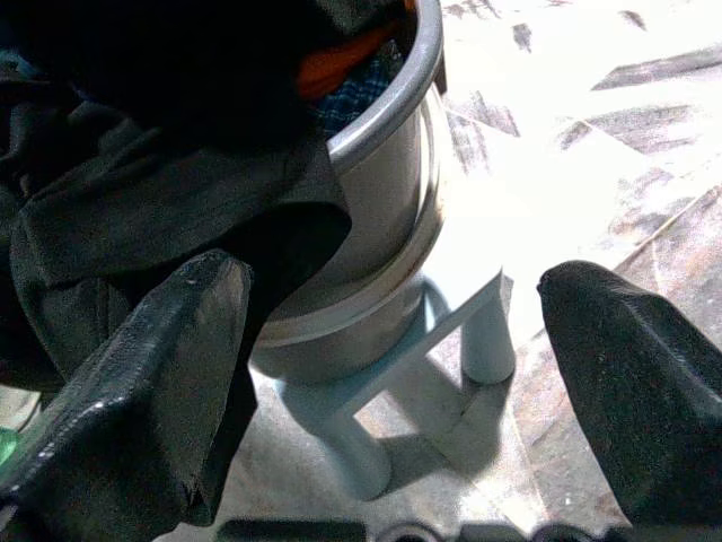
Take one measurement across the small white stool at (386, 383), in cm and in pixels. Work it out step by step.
Actual size ≈ 27.9 cm
Endpoints: (323, 444), (502, 274)
Size in the image = √((502 − 323)² + (444 − 274)²) = 247 px
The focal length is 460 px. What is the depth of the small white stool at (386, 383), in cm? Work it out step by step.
Depth = focal length × actual size ÷ size in the image = 460 × 27.9 ÷ 247 = 52.0 cm
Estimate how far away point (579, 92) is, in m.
0.997
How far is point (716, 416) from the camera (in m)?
0.056
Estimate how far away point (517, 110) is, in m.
1.008
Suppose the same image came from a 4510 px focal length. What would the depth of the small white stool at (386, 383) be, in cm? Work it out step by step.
Depth = focal length × actual size ÷ size in the image = 4510 × 27.9 ÷ 247 = 509.4 cm
